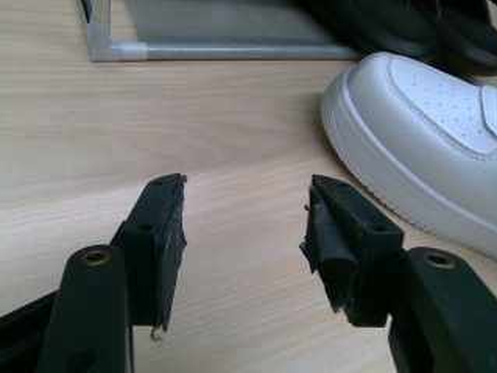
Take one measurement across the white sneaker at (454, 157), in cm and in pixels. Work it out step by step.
Actual size ≈ 9.0 cm
Endpoints: (419, 226), (491, 88)
Size in pixels = √((491 - 419)² + (226 - 88)²) = 156 px
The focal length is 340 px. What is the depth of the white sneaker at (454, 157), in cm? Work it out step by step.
Distance from the camera = focal length × actual size / size in pixels = 340 × 9.0 / 156 = 19.6 cm
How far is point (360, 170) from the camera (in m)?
0.22
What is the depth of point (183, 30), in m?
0.25
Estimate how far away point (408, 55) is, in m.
0.28
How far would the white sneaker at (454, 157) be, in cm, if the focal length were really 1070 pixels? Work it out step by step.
Distance from the camera = focal length × actual size / size in pixels = 1070 × 9.0 / 156 = 61.7 cm
